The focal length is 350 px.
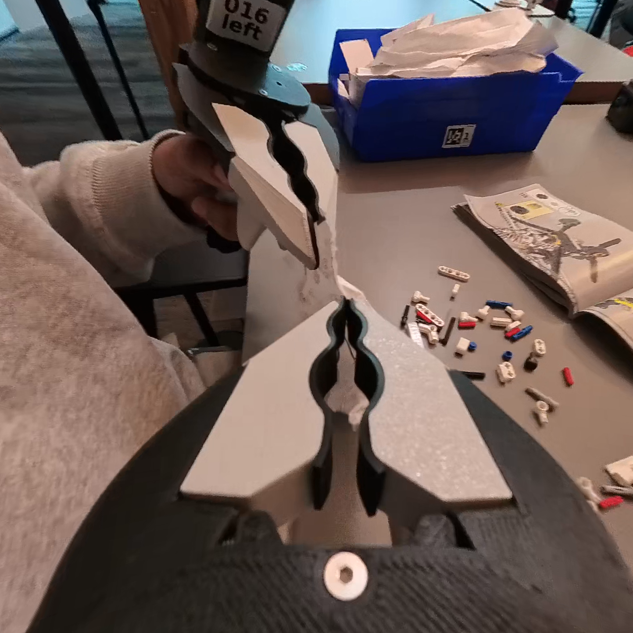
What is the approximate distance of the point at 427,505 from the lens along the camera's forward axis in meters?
0.062

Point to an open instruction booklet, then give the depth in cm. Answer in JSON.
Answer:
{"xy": [588, 275], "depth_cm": 31.3}

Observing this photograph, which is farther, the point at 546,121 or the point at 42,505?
the point at 546,121

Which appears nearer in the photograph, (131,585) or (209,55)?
(131,585)

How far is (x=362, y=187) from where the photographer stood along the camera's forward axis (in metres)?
0.460

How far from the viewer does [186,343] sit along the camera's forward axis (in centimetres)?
116.3

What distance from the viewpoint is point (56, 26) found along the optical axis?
0.493m

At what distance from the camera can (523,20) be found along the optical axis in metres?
0.443

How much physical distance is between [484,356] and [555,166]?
373 mm

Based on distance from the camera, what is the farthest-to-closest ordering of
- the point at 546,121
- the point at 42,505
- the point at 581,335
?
the point at 546,121 → the point at 581,335 → the point at 42,505

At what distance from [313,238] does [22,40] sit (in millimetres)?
4685

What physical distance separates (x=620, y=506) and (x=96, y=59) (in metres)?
4.072

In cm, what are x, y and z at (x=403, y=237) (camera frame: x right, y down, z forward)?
(10.1, -8.9, 39.5)

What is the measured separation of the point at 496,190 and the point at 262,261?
1.044 ft

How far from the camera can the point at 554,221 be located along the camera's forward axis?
37.4cm

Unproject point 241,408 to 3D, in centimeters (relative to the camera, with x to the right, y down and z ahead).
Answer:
(-1.7, 2.2, 8.3)

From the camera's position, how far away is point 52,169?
32.3cm

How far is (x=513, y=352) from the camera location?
289 mm
